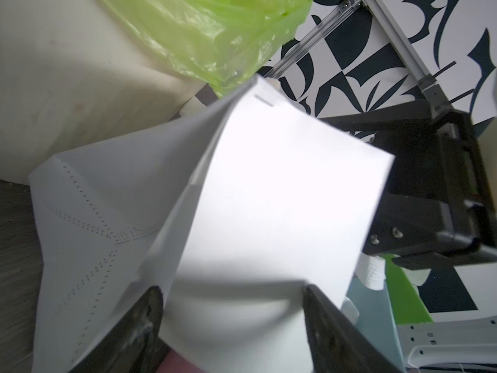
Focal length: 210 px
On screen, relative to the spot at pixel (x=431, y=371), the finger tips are higher.
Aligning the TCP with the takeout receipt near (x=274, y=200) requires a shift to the right.
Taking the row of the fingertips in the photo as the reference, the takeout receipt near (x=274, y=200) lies above it.
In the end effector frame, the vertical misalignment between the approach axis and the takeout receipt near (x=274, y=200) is 0.05 m up.
